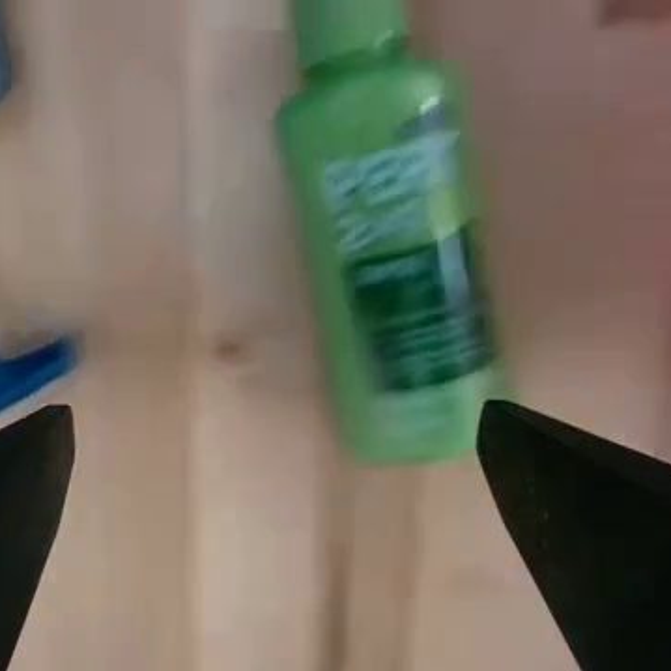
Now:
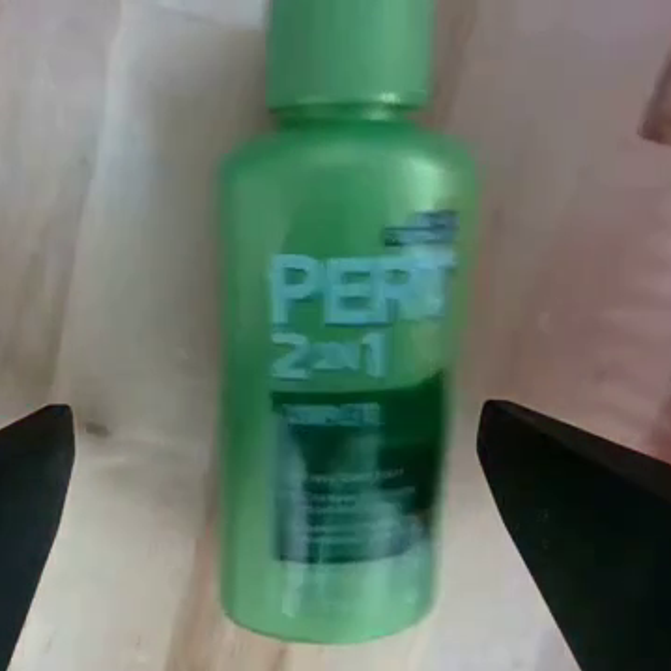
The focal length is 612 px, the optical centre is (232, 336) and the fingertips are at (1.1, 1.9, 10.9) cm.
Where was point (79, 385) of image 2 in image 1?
[213, 315]
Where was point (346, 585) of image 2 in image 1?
[443, 401]
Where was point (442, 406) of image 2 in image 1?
[475, 249]
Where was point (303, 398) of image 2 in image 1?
[366, 262]
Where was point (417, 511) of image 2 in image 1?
[480, 332]
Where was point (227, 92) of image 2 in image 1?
[271, 76]
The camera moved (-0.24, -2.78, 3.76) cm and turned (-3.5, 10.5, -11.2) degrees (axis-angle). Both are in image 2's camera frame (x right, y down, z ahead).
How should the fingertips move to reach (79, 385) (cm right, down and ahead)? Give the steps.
Same point in image 1: (213, 315)
Lens distortion: small
With the camera's turn undone = (213, 315) rotated by (3.5, -10.5, 11.2) degrees = (108, 262)
Parallax in y = 262 - 385 = -123 px
Pixels from centre = 262 - 336 = -74 px
Depth = (focal length · move down - pixels from centre · move ahead) / parallax = (612 · (-2.78) - (-74) · 3.76) / (-123) = (-1701.36 - (-278.24)) / (-123) = -1423.12 / (-123) = 11.6 cm
Right of the camera = (x - centre x) · depth / focal length = (79 - 232) · 11.6 / 612 = -2.9 cm
Down from the camera = (y - centre y) · depth / focal length = (385 - 336) · 11.6 / 612 = 0.9 cm
Offset = (right, down, depth) - fingertips = (-2.9, 0.9, 11.6) - (1.1, 1.9, 10.9) = (-4.0, -1.0, 0.7) cm
Would the fingertips close on that exact spot? maybe
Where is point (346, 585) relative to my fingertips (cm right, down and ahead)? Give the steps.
Same point in image 1: (443, 401)
Lens distortion: small
With the camera's turn undone = (443, 401) rotated by (3.5, -10.5, 11.2) degrees = (311, 389)
Parallax in y = 389 - 585 = -196 px
Pixels from centre = 389 - 336 = 53 px
Depth = (focal length · move down - pixels from centre · move ahead) / parallax = (612 · (-2.78) - 53 · 3.76) / (-196) = (-1701.36 - 199.28) / (-196) = -1900.64 / (-196) = 9.7 cm
Right of the camera = (x - centre x) · depth / focal length = (346 - 232) · 9.7 / 612 = 1.8 cm
Down from the camera = (y - centre y) · depth / focal length = (585 - 336) · 9.7 / 612 = 3.9 cm
Offset = (right, down, depth) - fingertips = (1.8, 3.9, 9.7) - (1.1, 1.9, 10.9) = (0.7, 2.0, -1.2) cm
Would the fingertips close on that exact spot? maybe
